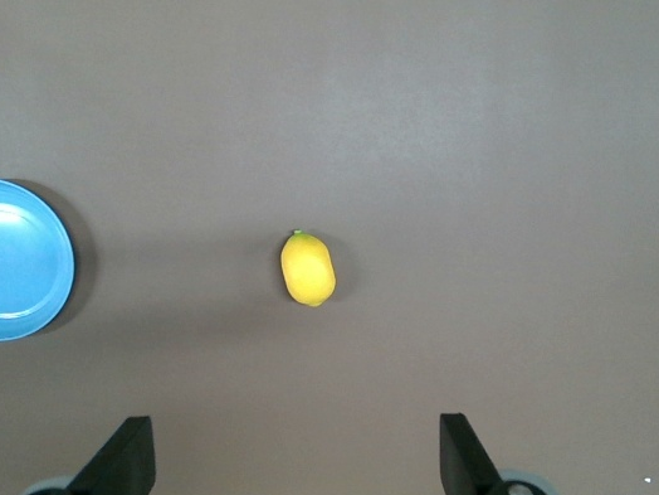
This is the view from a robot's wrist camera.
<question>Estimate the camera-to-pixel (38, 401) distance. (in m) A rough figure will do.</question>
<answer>0.64 m.</answer>
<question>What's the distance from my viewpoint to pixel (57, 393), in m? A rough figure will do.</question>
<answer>0.64 m.</answer>
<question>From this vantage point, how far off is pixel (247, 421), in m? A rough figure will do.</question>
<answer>0.65 m.</answer>
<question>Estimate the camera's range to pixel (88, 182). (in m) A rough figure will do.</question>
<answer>0.59 m.</answer>
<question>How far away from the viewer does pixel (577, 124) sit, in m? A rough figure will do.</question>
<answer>0.60 m.</answer>
